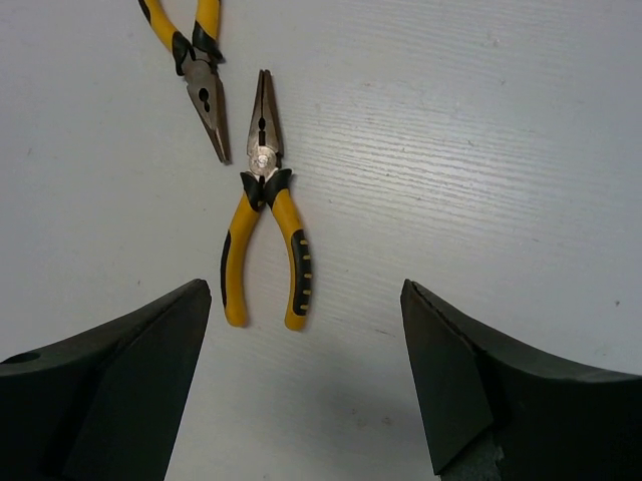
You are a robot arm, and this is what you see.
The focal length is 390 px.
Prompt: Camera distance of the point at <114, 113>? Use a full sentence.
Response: Relative to the camera, the point at <114, 113> sits at a depth of 11.2in.

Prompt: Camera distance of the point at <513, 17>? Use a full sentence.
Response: Relative to the camera, the point at <513, 17> sits at a depth of 8.6in.

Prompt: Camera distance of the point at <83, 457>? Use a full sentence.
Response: Relative to the camera, the point at <83, 457> sits at a depth of 2.9in.

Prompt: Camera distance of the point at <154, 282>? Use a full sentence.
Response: Relative to the camera, the point at <154, 282> sits at a depth of 10.7in.

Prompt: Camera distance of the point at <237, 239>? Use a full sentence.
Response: Relative to the camera, the point at <237, 239> sits at a depth of 9.5in.

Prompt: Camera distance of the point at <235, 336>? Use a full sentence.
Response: Relative to the camera, the point at <235, 336> sits at a depth of 10.0in.

